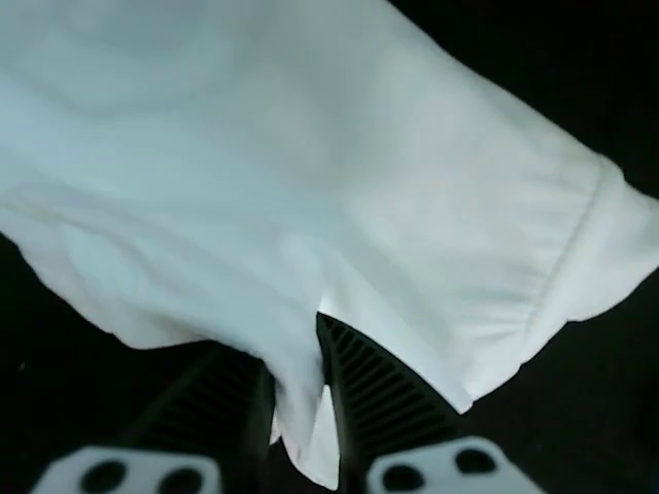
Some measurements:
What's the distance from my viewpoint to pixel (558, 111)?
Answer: approximately 0.148 meters
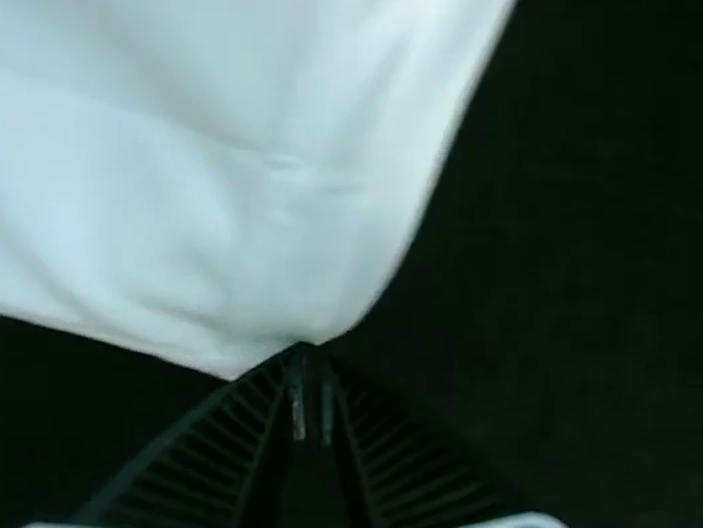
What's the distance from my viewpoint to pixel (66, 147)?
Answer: approximately 0.145 meters
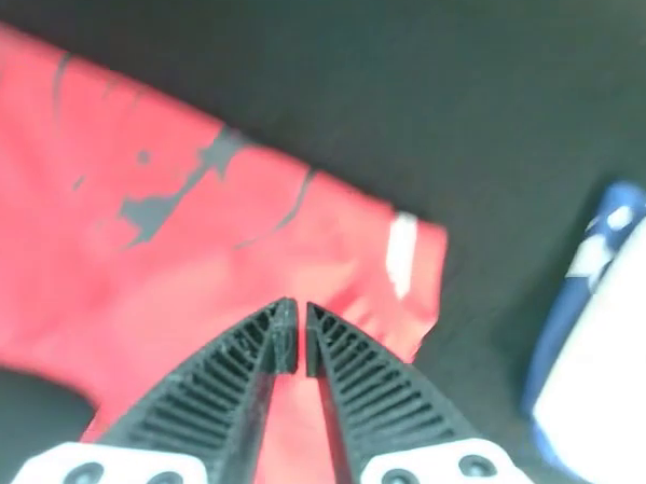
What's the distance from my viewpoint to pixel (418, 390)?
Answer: approximately 0.097 meters
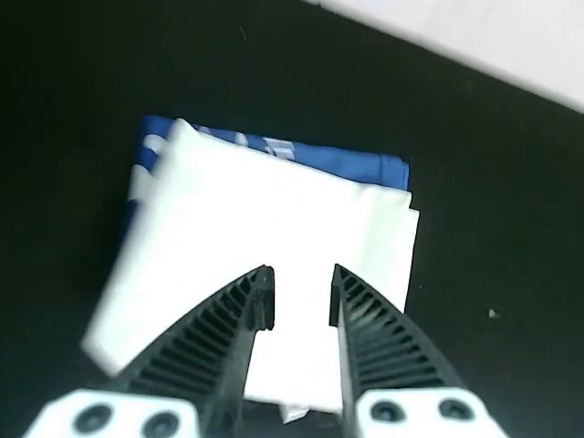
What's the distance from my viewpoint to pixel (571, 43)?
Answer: approximately 0.374 meters
